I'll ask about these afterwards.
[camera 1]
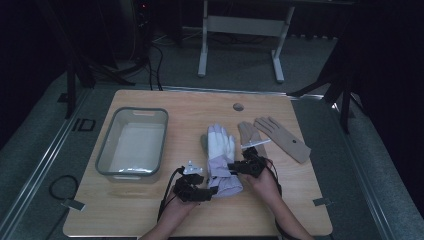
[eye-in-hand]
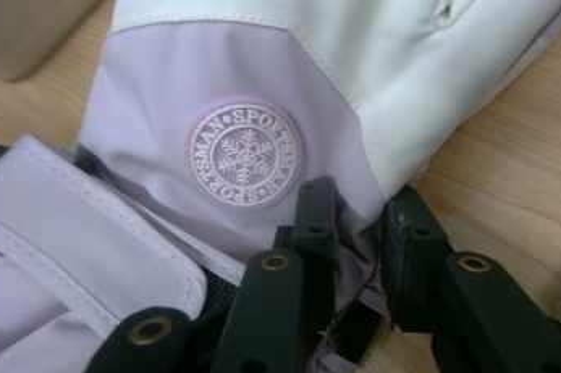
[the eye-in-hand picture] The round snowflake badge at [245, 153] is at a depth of 9.1 cm.
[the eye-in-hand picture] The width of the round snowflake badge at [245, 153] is 2.7 cm.
